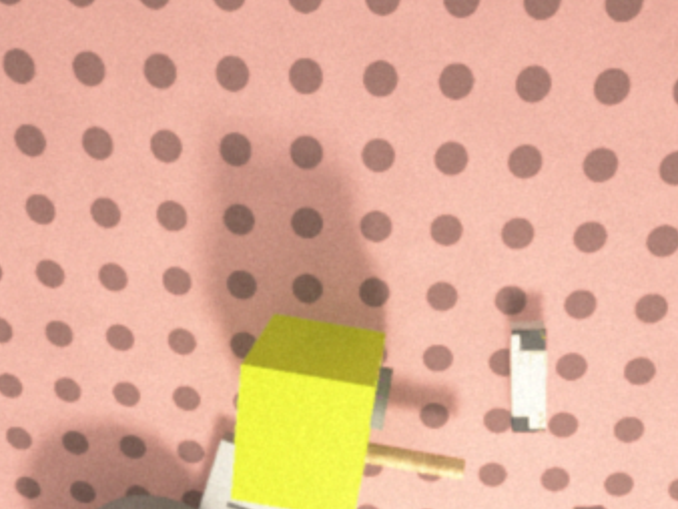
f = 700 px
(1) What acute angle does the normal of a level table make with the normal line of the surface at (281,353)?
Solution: 90 deg
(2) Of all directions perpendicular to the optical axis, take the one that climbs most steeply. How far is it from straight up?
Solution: 72 deg
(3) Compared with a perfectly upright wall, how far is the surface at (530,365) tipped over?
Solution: 90 deg
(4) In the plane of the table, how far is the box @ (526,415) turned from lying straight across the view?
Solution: 85 deg
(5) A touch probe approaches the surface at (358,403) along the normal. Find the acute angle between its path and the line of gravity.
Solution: 0 deg
